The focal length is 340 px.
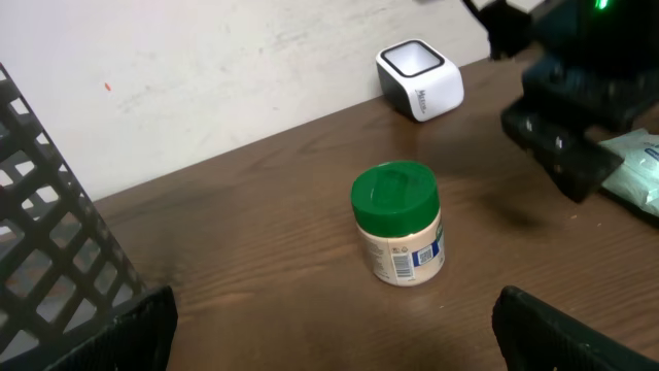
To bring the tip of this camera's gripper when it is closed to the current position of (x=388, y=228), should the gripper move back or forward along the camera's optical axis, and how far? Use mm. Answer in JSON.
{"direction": "forward", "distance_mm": 145}

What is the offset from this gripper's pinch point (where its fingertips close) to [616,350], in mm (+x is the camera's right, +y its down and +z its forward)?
(53, -4, -35)

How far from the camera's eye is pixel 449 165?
1.306 feet

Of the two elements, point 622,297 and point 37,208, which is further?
point 622,297

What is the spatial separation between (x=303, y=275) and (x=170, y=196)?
0.32 meters

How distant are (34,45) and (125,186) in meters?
0.24

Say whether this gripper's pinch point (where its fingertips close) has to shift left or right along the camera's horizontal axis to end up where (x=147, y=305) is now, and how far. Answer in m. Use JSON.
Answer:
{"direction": "left", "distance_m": 0.047}

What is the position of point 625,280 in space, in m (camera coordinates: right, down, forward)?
(0.208, 0.067, 0.234)

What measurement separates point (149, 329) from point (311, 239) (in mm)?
274

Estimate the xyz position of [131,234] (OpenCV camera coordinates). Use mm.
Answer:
(-282, 68, 467)

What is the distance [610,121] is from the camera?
0.534ft

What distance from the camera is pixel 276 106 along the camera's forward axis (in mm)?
584

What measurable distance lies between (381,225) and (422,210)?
31mm

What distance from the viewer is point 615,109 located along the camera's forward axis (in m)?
0.16

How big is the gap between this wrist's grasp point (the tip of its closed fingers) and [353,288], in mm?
206

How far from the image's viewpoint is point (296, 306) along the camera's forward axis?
11.54 inches

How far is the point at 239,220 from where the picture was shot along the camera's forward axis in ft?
1.39

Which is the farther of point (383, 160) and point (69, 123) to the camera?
point (69, 123)

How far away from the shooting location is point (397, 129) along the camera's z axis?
0.50 metres

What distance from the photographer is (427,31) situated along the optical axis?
0.58 meters

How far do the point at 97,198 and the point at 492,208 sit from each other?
0.63 meters

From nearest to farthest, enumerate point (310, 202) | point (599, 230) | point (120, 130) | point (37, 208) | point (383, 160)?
point (37, 208) < point (599, 230) < point (310, 202) < point (383, 160) < point (120, 130)

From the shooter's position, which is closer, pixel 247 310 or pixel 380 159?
pixel 247 310

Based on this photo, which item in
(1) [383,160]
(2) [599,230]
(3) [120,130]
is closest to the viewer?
(2) [599,230]

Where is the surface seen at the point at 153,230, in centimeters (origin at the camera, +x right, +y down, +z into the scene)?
(-24.6, 6.1, 45.9)

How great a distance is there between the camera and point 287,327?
0.915 feet

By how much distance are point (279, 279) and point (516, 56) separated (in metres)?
0.27
